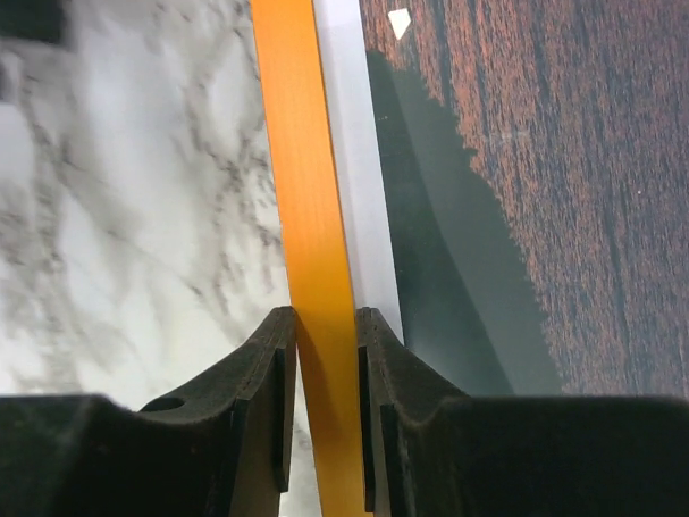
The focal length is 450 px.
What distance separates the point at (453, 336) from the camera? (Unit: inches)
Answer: The camera is 6.8 in from the point at (453, 336).
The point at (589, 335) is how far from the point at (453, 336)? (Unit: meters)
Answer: About 0.057 m.
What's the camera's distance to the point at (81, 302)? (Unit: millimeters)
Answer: Its depth is about 227 mm.
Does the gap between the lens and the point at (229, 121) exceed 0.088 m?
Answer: yes
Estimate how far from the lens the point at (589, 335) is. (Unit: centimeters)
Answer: 17.9 cm from the camera.
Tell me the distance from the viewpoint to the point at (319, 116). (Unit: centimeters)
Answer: Approximately 14.0 cm.
